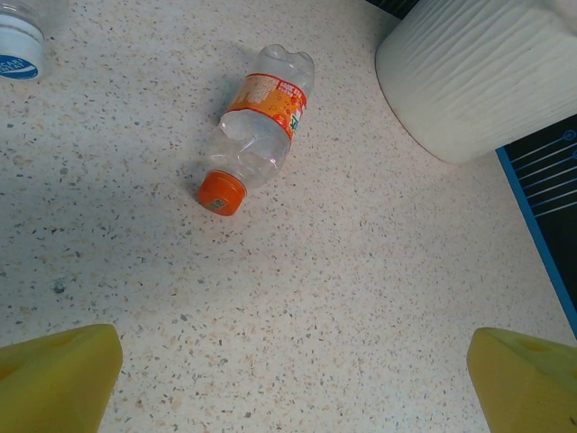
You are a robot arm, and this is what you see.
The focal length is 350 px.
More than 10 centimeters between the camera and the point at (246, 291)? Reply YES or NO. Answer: YES
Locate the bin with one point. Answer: (469, 72)
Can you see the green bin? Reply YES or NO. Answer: NO
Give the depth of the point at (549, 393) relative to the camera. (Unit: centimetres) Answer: 6.4
